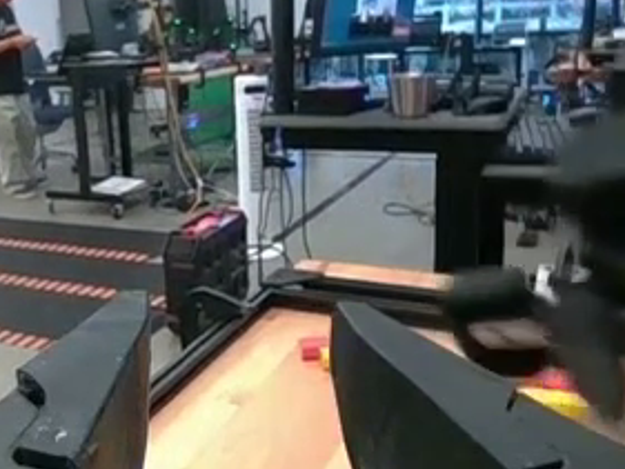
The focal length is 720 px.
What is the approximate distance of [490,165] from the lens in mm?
1319

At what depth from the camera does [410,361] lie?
0.284 ft

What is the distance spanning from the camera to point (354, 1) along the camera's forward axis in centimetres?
141.9

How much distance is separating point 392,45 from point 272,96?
391mm

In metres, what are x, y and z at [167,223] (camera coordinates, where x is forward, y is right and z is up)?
(4.241, -0.874, 0.068)

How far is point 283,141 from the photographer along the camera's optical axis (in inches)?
57.34

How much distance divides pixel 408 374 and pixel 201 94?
501.9 centimetres

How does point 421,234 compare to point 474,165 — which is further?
point 421,234

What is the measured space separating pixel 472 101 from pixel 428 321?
78.0cm

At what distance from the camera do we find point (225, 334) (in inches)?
29.81

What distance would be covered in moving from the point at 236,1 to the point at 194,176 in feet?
5.62

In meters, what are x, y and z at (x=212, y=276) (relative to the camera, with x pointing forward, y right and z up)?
(2.750, -0.392, -0.160)

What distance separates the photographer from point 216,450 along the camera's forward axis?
573 millimetres

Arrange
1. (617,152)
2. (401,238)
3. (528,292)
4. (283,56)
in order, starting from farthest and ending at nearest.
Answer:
(401,238), (283,56), (528,292), (617,152)

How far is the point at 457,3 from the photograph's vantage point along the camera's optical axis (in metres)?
5.19

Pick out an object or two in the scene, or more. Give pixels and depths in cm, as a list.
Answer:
- person [3,67]: 439.0 cm

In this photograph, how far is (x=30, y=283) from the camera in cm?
327.6

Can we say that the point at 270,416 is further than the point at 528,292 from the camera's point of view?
Yes
